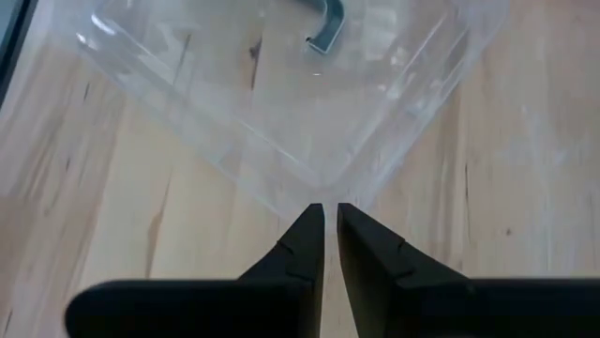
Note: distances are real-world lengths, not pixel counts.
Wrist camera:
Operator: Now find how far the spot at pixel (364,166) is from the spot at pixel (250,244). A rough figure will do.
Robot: 8 cm
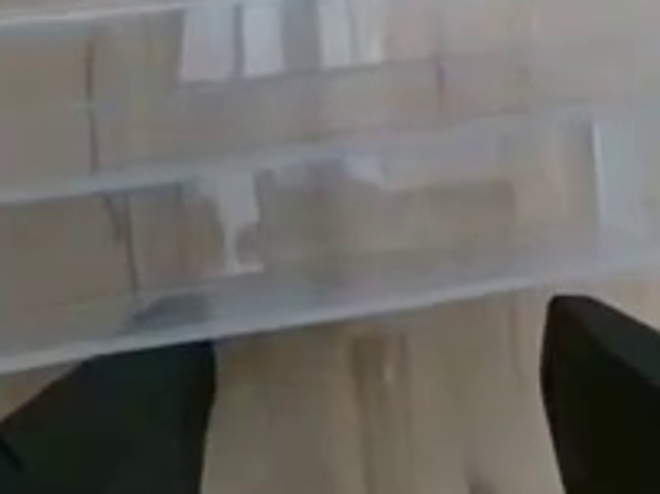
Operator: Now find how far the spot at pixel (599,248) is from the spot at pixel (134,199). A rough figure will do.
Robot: 5 cm
